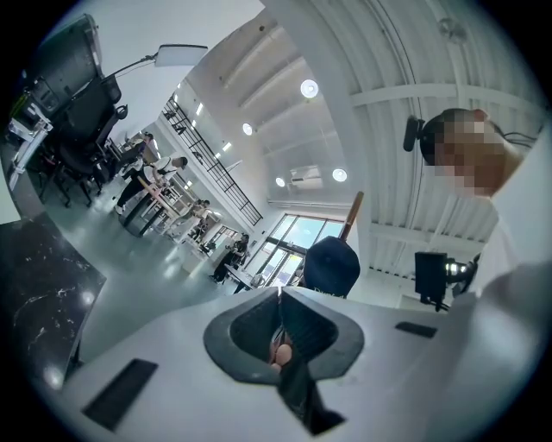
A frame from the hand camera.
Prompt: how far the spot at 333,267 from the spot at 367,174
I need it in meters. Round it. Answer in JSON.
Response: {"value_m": 1.6}

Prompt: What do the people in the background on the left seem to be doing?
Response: Working at tables

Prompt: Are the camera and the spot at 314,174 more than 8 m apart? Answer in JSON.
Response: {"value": false}

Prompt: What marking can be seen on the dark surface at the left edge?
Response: It has thin white, marble-like veins and specks.

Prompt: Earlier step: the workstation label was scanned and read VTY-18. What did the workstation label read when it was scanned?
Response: VTY-18

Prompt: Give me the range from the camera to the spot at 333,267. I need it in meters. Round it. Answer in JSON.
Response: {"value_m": 0.3}

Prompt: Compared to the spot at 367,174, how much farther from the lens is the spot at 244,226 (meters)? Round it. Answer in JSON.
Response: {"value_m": 5.8}

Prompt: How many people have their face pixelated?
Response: One

